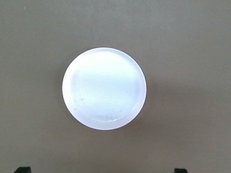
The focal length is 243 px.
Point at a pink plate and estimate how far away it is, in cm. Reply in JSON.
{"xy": [104, 88], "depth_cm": 54.7}
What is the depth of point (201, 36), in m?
0.53
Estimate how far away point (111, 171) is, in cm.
58.8
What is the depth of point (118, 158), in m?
0.58
